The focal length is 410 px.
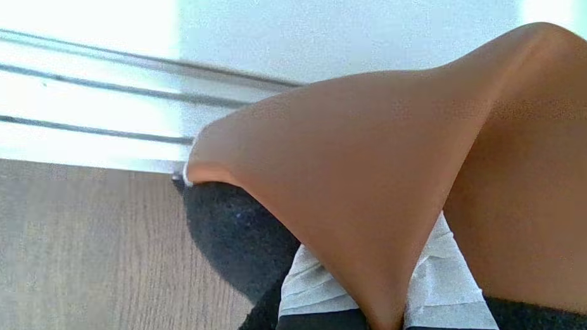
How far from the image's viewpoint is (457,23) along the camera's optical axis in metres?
0.50

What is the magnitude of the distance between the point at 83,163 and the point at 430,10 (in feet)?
1.32

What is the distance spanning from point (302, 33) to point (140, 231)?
28.0 centimetres

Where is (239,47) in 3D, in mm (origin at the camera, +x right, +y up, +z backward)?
(-52, 117, -424)

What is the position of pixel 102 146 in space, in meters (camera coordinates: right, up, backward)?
(-0.174, 0.016, -0.397)

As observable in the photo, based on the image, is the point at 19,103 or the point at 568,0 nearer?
the point at 19,103

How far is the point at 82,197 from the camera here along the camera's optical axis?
453 millimetres

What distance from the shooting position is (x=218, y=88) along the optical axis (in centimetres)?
42.5

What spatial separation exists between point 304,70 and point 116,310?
33.7cm

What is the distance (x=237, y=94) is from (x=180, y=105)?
5.7 centimetres

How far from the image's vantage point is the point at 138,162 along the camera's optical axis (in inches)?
15.96

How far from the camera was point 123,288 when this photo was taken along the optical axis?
470 millimetres

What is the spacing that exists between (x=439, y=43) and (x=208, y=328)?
1.462 feet

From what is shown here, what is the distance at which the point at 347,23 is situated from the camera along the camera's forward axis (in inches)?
17.14

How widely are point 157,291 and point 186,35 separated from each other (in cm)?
28.4

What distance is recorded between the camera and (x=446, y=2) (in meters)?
0.49

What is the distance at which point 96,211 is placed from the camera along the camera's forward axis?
18.04 inches

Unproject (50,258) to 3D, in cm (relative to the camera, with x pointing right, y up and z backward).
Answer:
(-25.2, -9.8, -44.6)

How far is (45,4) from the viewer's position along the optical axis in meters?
0.37
